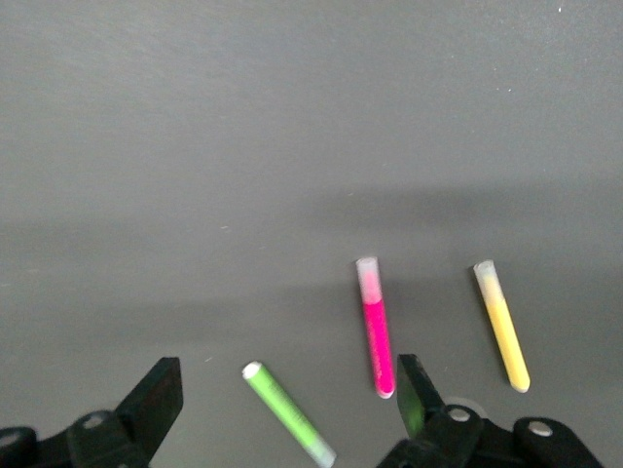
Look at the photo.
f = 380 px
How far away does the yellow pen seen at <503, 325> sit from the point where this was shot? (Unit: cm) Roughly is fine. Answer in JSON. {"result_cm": 32}
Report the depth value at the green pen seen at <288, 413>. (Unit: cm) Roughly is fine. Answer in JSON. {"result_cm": 34}
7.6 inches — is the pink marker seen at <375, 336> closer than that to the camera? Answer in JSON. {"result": false}
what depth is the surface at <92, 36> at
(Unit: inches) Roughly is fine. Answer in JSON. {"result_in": 10}
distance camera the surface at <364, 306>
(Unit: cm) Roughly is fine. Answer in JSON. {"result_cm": 32}
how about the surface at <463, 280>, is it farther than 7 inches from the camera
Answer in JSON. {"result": true}
